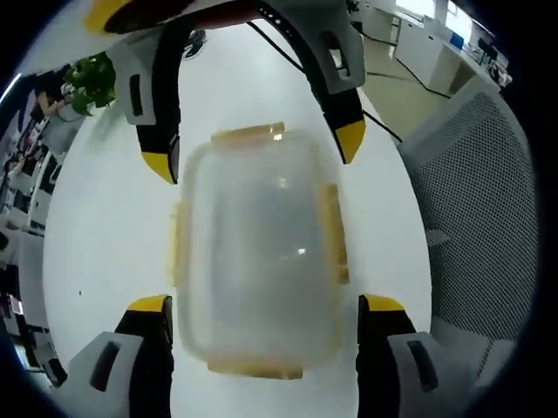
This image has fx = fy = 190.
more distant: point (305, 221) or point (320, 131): point (320, 131)
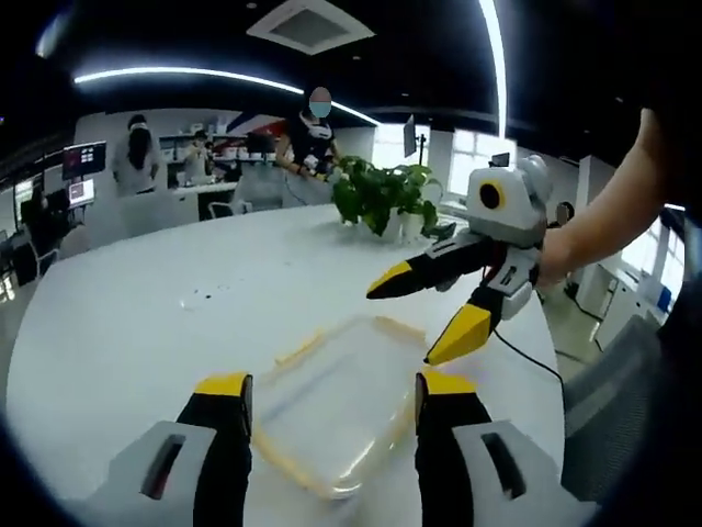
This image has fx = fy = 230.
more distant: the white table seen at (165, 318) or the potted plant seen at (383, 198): potted plant
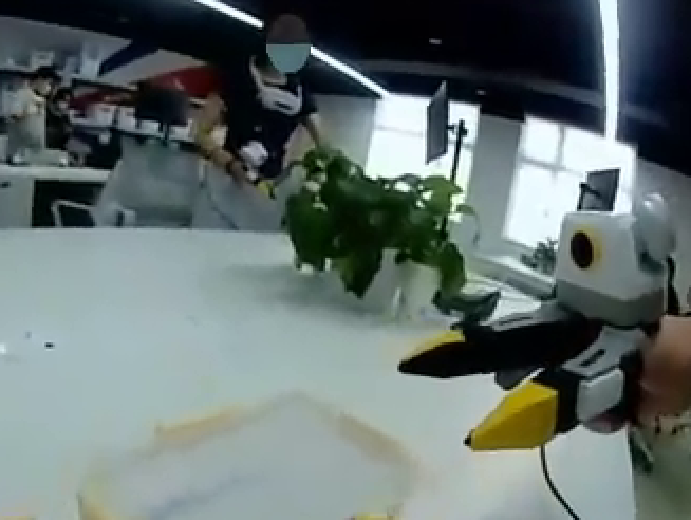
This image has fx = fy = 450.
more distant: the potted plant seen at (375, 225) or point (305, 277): point (305, 277)
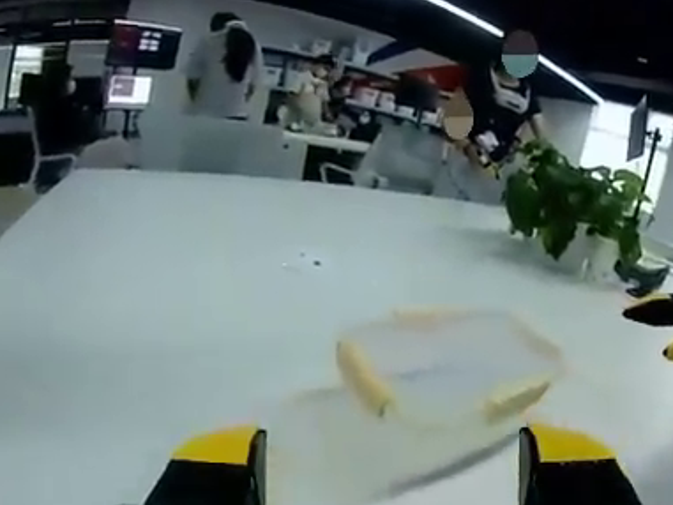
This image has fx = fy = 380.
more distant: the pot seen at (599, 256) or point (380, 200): point (380, 200)
